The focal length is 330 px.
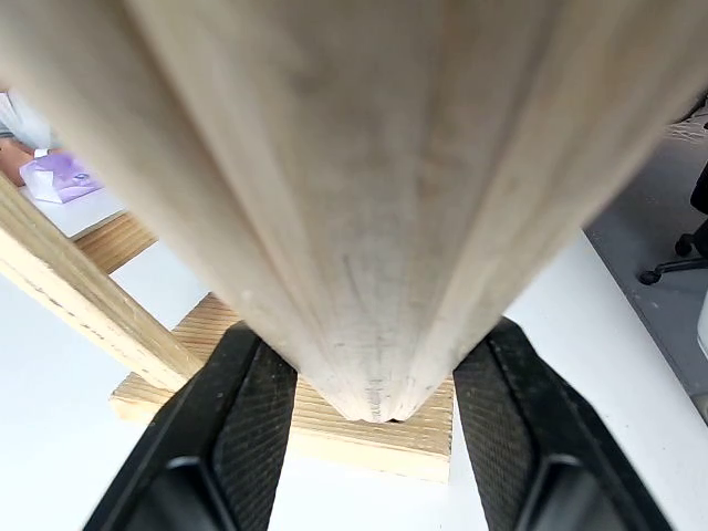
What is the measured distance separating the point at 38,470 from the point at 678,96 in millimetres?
362

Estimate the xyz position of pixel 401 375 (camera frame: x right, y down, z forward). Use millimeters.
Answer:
(8, 20, 75)

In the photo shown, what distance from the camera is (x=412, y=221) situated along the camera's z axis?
4.6 cm

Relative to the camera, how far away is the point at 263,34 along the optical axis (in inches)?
1.22

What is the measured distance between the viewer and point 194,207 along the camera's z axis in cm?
4.6

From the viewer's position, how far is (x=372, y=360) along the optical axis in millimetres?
69

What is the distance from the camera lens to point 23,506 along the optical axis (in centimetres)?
21.2

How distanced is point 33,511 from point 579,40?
1.108 ft

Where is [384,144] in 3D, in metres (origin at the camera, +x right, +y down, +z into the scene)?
(0.002, -0.017, 0.039)

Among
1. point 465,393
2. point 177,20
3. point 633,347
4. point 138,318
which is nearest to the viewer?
point 177,20

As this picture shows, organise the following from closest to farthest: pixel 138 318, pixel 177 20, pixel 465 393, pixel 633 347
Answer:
1. pixel 177 20
2. pixel 465 393
3. pixel 138 318
4. pixel 633 347

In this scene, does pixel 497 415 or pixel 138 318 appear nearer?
pixel 497 415

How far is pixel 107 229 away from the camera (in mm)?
154

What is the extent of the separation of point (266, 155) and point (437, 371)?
59 millimetres

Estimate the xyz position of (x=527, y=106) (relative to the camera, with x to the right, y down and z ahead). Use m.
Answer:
(0.018, -0.020, 0.037)

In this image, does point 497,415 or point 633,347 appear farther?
point 633,347

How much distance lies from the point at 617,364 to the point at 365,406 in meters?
0.263

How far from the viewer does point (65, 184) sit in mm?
598

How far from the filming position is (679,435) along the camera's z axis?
0.215m

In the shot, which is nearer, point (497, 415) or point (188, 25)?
point (188, 25)

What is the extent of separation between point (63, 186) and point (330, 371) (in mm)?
766

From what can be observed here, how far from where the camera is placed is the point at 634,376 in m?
0.254

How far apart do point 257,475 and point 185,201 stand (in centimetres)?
5.2
